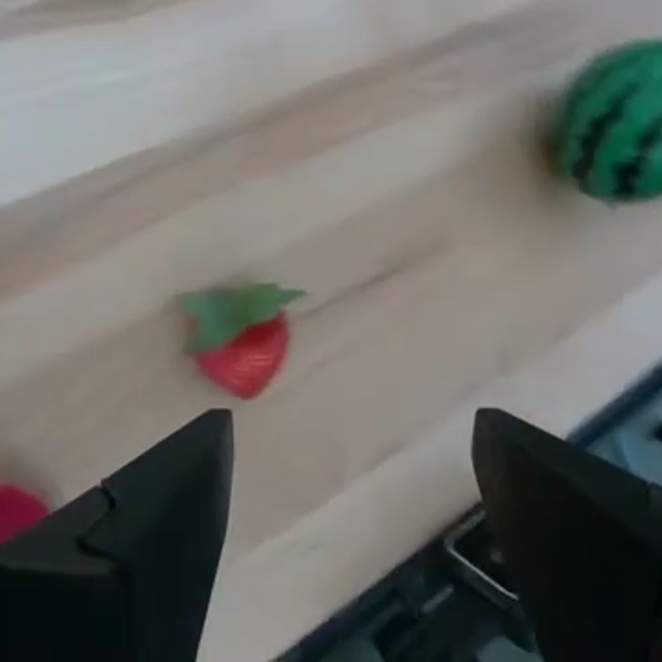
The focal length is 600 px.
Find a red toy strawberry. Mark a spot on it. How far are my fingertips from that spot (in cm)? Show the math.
Where the fingertips would meet: at (360, 440), depth ≈ 11.0 cm
Red toy strawberry: at (236, 313), depth ≈ 18.0 cm
Forward = object depth - fingertip depth = 18.0 - 11.0 = 7.0 cm
Right of the fingertips ≈ -3.1 cm
Down from the fingertips ≈ -2.6 cm
Straight-line distance = √(forward² + right² + down²) = √(7.0² + (-3.1)² + (-2.6)²) = 8.1 cm
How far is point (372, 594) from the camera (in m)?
0.241
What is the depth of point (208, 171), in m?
0.196
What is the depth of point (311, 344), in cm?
21.9
